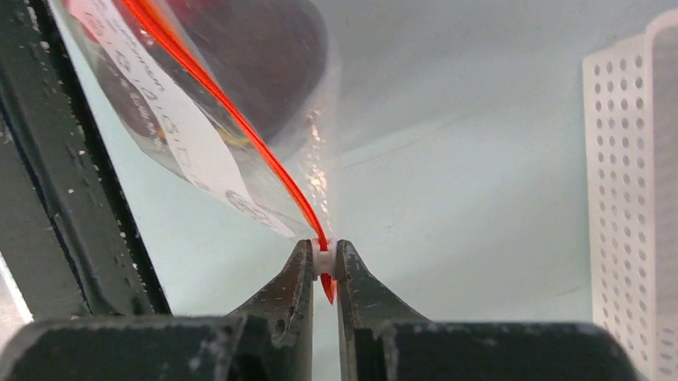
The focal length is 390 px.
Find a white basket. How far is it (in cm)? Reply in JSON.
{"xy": [644, 77], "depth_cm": 27.3}
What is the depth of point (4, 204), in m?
0.36
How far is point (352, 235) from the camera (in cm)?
37.2
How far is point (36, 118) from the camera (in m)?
0.35
